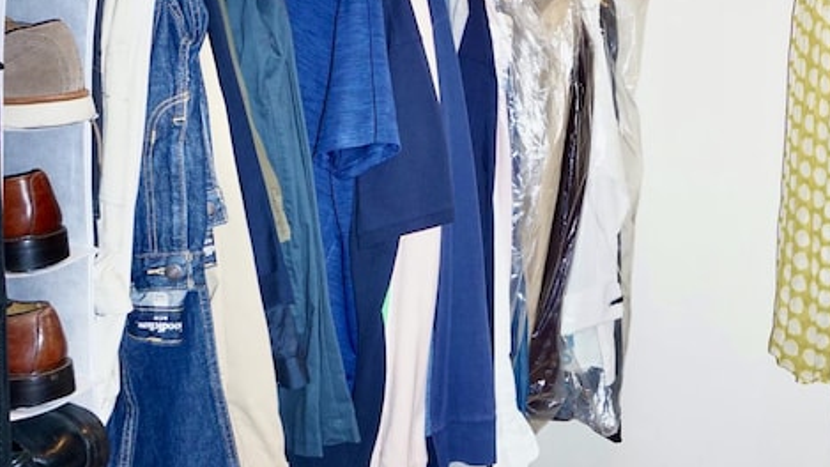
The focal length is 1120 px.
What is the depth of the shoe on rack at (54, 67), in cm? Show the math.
Edges: (49, 20), (49, 127)
Real span ≈ 10.9 cm
Apparent span = 127 - 20 = 107 px
Distance = focal length × real span / apparent span = 1120 × 10.9 / 107 = 114.1 cm
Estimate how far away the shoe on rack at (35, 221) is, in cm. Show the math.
Edges: (25, 172), (39, 271)
Real span ≈ 10.0 cm
Apparent span = √((39 - 25)² + (271 - 172)²) = 100 px
Distance = focal length × real span / apparent span = 1120 × 10.0 / 100 = 112.0 cm
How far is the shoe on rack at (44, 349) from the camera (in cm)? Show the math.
Edges: (33, 301), (44, 405)
Real span ≈ 10.6 cm
Apparent span = √((44 - 33)² + (405 - 301)²) = 105 px
Distance = focal length × real span / apparent span = 1120 × 10.6 / 105 = 113.1 cm
